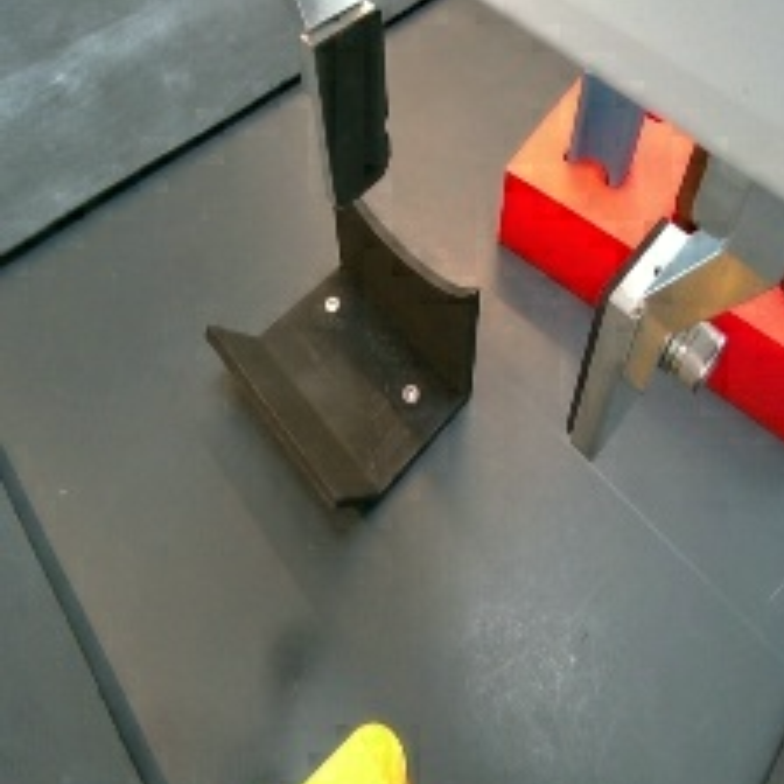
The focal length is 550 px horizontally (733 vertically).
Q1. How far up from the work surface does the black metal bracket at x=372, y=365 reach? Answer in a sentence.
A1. It's 0.062 m tall.

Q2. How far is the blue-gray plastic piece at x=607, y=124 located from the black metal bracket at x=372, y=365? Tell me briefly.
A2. ~0.190 m

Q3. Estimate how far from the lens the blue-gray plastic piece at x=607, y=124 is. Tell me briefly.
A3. Somewhere near 0.349 m.

